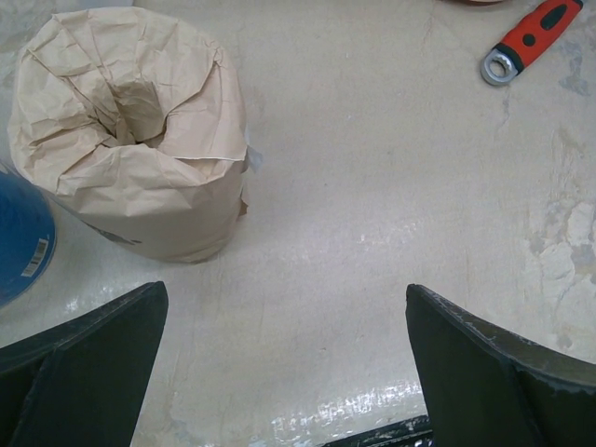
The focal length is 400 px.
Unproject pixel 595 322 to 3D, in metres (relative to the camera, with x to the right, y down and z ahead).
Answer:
(0.252, 0.084, 0.332)

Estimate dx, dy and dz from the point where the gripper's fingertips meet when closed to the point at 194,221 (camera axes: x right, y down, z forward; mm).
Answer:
(-48, -26, 58)

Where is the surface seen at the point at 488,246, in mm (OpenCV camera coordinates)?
(159, 19, 331)

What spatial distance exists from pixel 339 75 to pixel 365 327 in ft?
0.68

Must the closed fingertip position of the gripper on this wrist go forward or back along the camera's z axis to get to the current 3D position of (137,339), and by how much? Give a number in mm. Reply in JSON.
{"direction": "back", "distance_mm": 28}

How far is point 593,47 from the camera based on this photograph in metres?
0.39

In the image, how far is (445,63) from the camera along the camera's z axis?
0.36 m

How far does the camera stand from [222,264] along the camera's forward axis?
0.29 m

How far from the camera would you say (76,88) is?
0.18 meters

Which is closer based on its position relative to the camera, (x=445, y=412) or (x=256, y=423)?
(x=445, y=412)

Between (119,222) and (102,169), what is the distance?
28 millimetres

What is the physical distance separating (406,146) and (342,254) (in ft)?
0.36

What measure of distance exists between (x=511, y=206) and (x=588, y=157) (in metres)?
0.10

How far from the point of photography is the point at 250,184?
0.31 m

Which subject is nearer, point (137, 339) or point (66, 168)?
point (137, 339)

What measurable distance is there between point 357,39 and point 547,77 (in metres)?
0.19

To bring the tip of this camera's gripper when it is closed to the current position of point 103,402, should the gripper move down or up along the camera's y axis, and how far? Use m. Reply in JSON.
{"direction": "down", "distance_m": 0.020}

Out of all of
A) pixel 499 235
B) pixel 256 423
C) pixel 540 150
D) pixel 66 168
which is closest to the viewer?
pixel 66 168

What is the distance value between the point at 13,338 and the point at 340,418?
229mm

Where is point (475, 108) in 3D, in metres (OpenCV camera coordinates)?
(0.159, -0.103, 0.354)

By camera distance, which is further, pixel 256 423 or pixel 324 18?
pixel 324 18

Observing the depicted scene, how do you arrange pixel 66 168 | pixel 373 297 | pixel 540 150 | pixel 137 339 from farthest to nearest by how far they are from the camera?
1. pixel 540 150
2. pixel 373 297
3. pixel 66 168
4. pixel 137 339

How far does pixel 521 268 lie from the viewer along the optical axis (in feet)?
1.09

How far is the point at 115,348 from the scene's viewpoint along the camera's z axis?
4.19 inches

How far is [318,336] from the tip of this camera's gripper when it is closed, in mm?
160

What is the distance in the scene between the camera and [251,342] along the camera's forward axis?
28.8 centimetres

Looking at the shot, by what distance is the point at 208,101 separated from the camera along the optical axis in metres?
0.19
